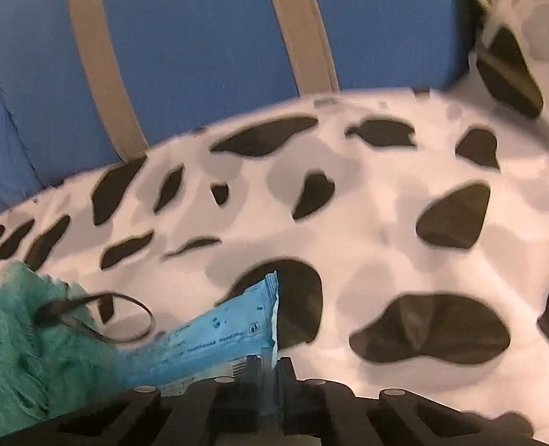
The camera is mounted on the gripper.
Q1. Between the spot at (504, 337) and the pouf seen at (16, 354), how far is it, in m? No need to be exact. Leave out the unit.
A1. 0.24

Q2. Between the spot at (423, 72) and the spot at (266, 207), how far is it, in m? No need to be exact. Leave out the unit.
A2. 0.23

Q3. Between the spot at (504, 293) and the spot at (451, 390), how far is it, in m? No need to be exact. Leave out the unit.
A3. 0.07

Q4. Between the spot at (51, 37) and the spot at (449, 85), how far is it, in m? No need to be exact. Leave out the unit.
A4. 0.46

Q5. What's the depth of the pouf seen at (16, 354) in this frame, in m? No need to be exact. Leave out the unit.
A5. 0.12

Q6. what depth is the spot at (504, 293) at
Answer in m. No need to be exact. Leave out the unit.
A6. 0.17

Q7. depth of the spot at (51, 37)
Answer in m. No need to be exact. Leave out the unit.
A7. 0.34

Q8. Which is the far one, the spot at (504, 337) or the spot at (449, 85)?
A8. spot at (449, 85)

